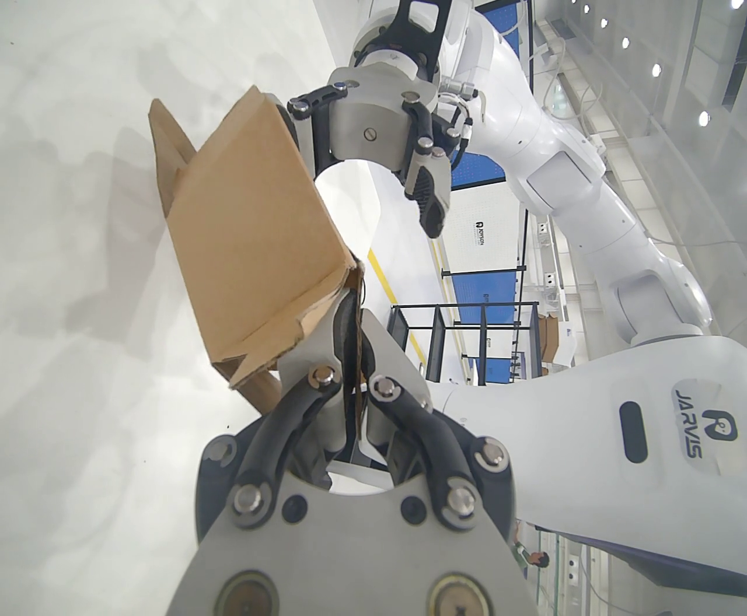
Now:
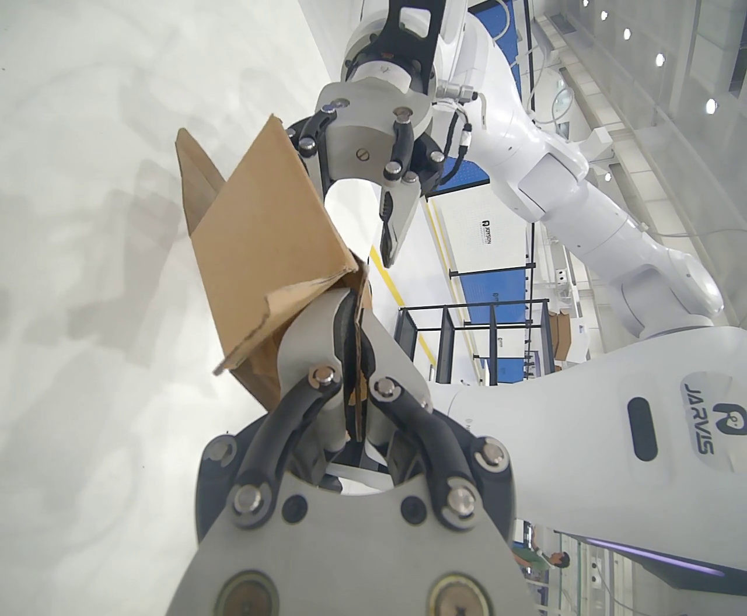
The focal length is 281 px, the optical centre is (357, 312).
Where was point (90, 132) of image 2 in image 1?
[88, 110]
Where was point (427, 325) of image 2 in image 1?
[418, 323]
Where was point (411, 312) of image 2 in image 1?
[403, 310]
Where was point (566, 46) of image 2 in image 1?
[565, 52]
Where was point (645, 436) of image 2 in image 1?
[636, 439]
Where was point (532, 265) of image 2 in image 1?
[523, 267]
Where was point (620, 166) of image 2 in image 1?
[612, 174]
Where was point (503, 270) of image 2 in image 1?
[494, 272]
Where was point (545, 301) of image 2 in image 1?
[535, 303]
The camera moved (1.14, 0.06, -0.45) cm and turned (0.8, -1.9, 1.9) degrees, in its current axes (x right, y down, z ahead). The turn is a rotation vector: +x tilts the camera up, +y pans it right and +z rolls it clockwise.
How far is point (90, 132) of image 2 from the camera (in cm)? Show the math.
Same point in image 1: (88, 110)
Lens distortion: too large to triangulate
Estimated depth ~ 18.7 cm
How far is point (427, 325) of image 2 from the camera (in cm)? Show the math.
Same point in image 1: (418, 323)
Lens distortion: small
With the camera's turn undone = (418, 323) rotated by (-0.8, 1.9, -1.9) degrees = (428, 325)
Shift in x = 428 - 427 = 1 px, too small to triangulate
Estimated depth ~ 279.5 cm
